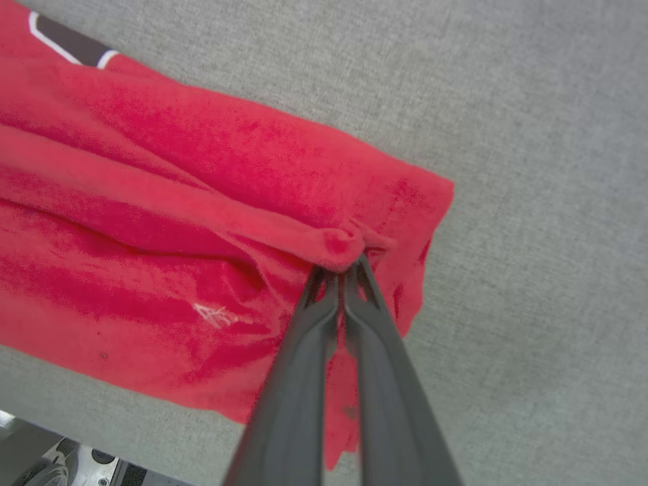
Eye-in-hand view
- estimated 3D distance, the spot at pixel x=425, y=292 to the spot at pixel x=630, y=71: 0.139m
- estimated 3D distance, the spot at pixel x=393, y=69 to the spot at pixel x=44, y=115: 0.141m
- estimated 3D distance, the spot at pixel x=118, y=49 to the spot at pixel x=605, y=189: 0.220m
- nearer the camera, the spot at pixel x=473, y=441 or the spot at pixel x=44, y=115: the spot at pixel x=44, y=115
